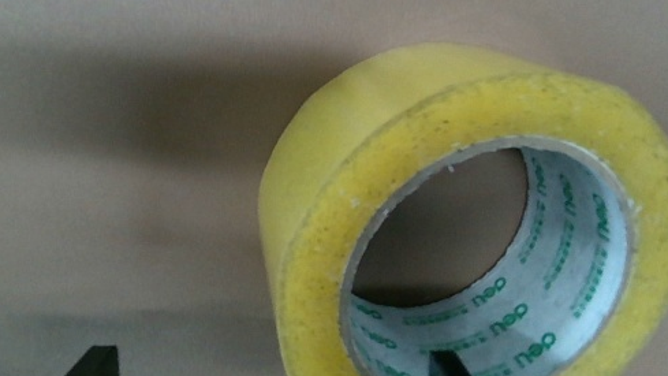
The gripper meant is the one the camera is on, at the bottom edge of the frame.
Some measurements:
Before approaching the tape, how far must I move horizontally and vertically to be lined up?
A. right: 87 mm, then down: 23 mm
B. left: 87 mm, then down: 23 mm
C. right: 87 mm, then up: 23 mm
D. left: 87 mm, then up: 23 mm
C

